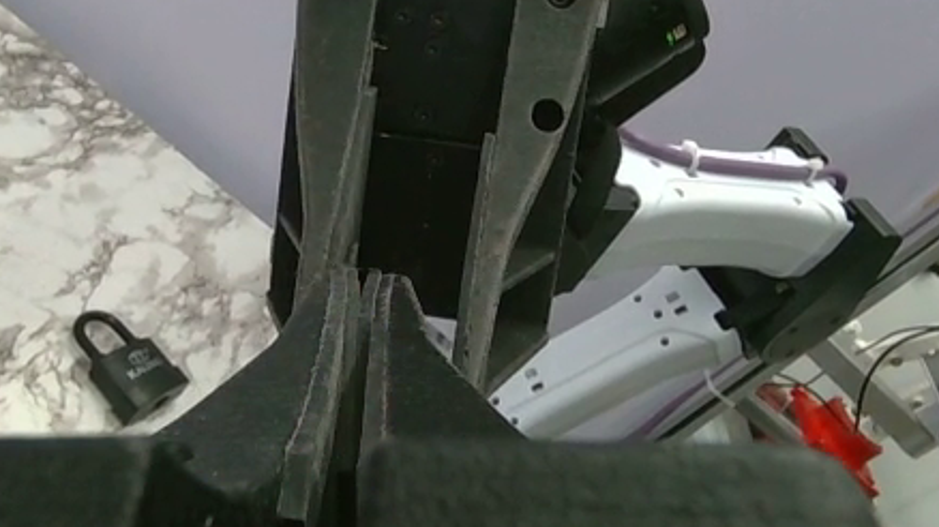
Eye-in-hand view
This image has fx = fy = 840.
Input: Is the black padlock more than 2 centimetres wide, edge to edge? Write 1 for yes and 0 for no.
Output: 1
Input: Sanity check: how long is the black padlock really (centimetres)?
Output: 9.0
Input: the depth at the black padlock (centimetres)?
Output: 58.7
